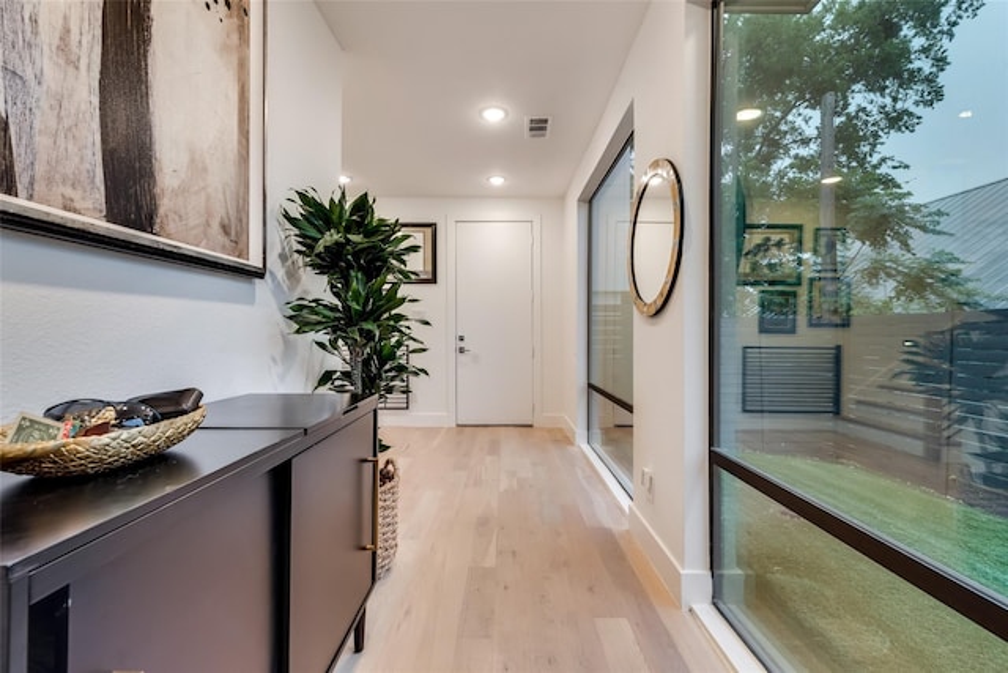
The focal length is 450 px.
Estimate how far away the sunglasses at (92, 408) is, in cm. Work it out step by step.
Endpoints: (45, 410), (159, 416)
Actual size ≈ 19.6 cm
Apparent size = √((159 - 45)² + (416 - 410)²) = 114 px
Depth = focal length · actual size / apparent size = 450 · 19.6 / 114 = 77.4 cm
